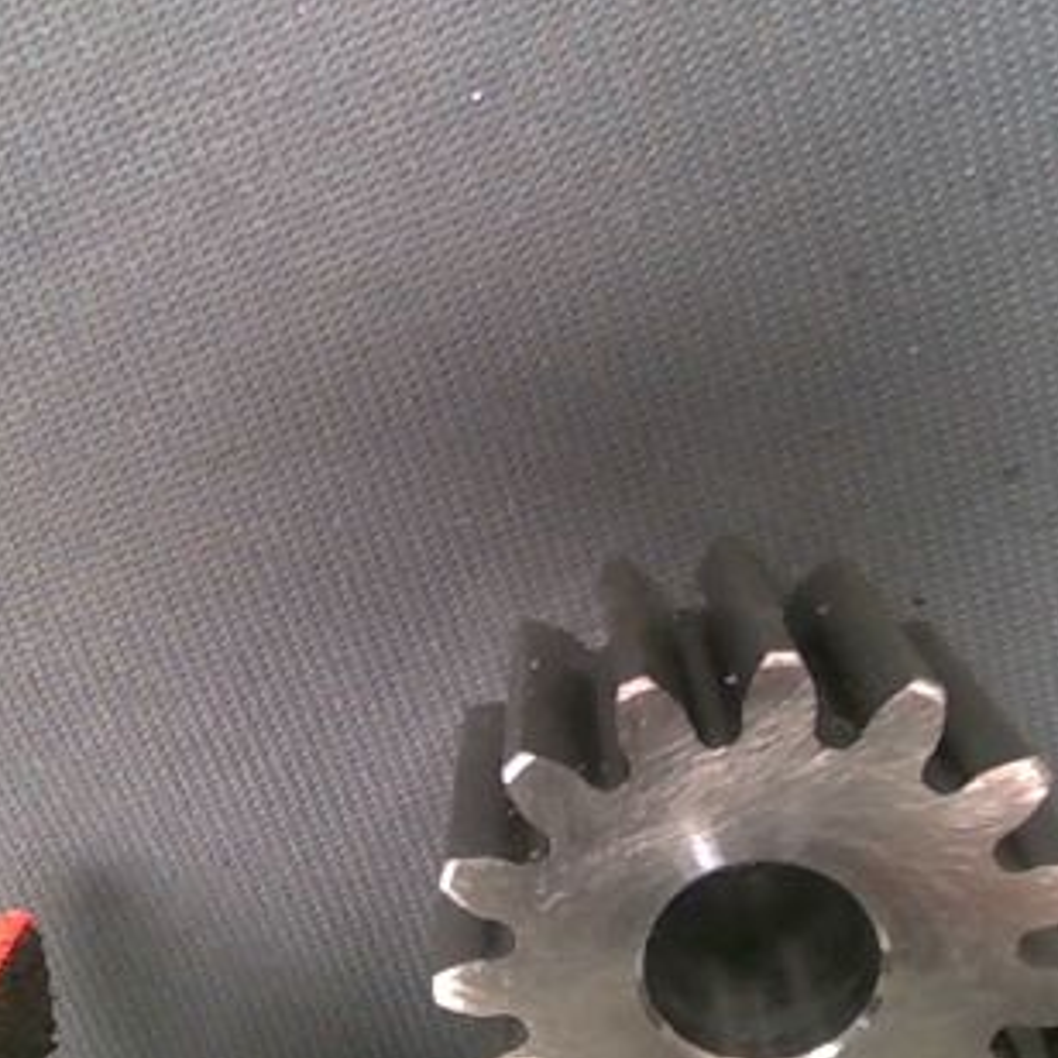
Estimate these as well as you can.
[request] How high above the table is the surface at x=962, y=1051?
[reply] ~2.6cm.
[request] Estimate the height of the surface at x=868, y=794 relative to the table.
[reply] ~2.6cm.
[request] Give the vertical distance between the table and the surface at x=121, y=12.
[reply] ~0.0cm.
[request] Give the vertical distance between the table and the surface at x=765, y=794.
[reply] ~2.6cm.
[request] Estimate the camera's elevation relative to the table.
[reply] ~9.8cm.
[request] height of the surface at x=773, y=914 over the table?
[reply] ~1.7cm.
